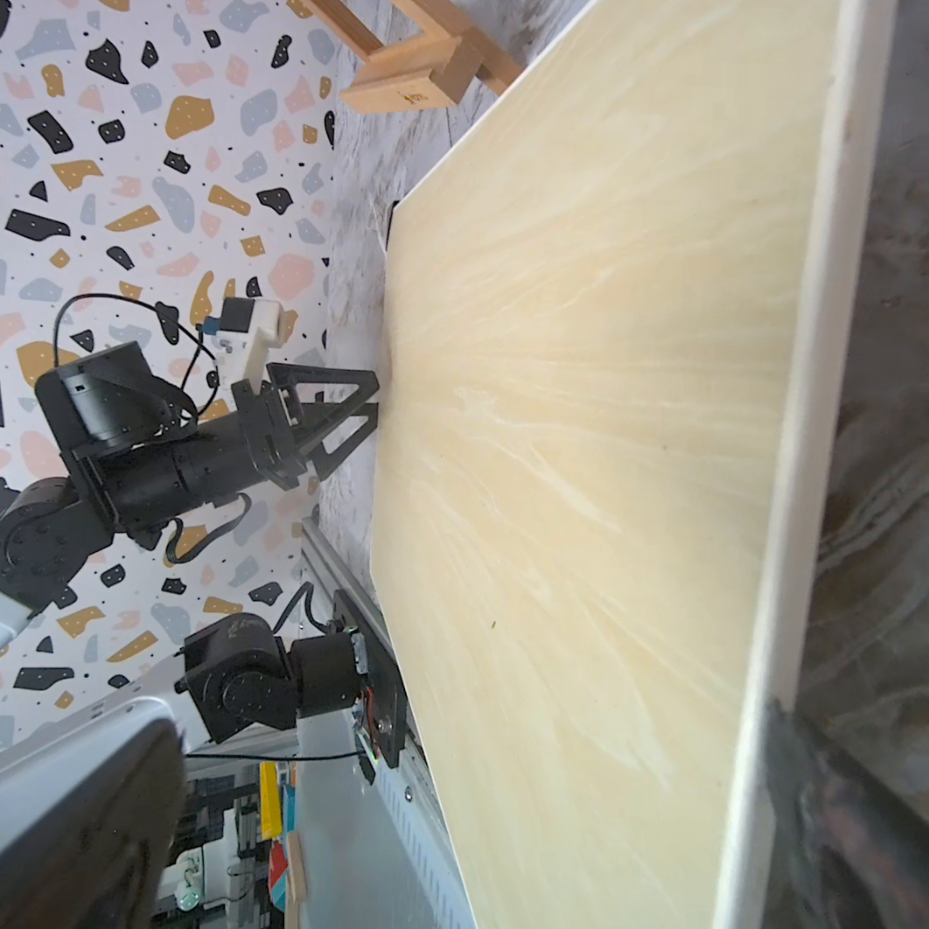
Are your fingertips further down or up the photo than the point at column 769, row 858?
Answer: Up
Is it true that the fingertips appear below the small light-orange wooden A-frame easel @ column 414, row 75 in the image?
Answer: Yes
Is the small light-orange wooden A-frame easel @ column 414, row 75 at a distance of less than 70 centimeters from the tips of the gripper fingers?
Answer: Yes
